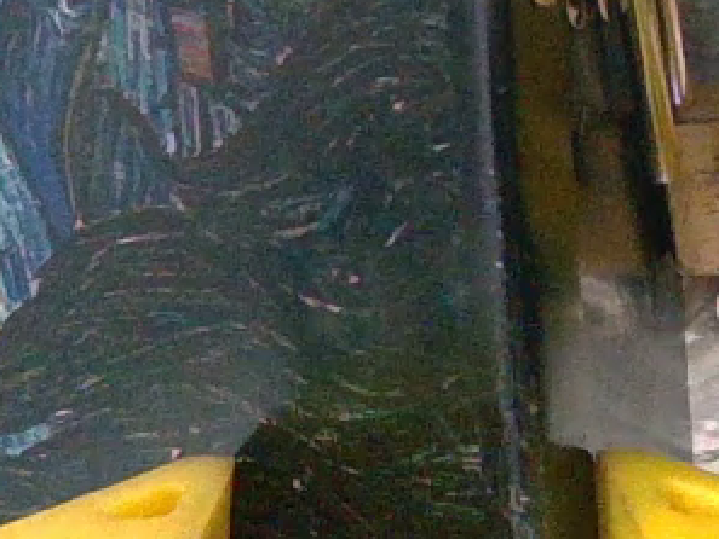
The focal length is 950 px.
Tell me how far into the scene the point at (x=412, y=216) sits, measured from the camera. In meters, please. 0.083
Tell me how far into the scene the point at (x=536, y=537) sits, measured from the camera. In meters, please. 0.083
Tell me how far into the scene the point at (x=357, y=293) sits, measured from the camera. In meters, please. 0.086
